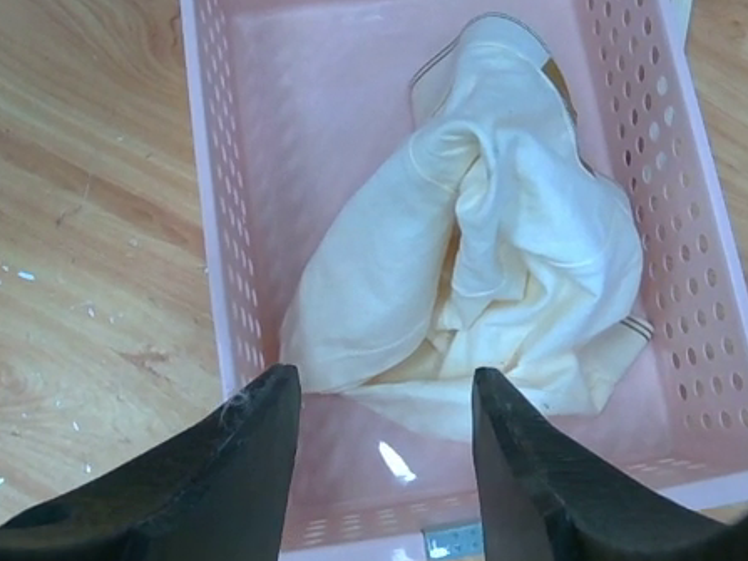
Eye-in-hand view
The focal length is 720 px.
**Within the frame, could more equal-width items be lined up side by side to the right of the pink basket seen at [215, 195] than to its left?**
yes

**Suppose a robot drags the pink basket seen at [215, 195] a little to the left. Relative to the image, is that toward the centre or away from the centre?**
away from the centre

